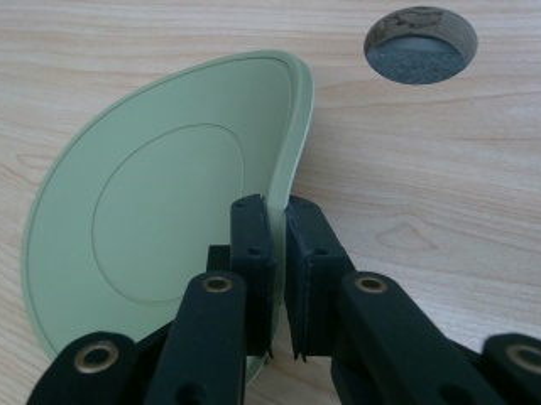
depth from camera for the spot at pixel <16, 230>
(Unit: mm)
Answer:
about 177 mm
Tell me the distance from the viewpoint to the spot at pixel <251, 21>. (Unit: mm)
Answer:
about 207 mm
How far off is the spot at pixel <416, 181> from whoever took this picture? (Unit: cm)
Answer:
about 15.5 cm
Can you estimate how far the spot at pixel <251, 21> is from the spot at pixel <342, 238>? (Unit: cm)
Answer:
about 13.6 cm
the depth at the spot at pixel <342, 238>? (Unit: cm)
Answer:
about 15.0 cm
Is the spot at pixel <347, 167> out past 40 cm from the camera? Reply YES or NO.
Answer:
NO
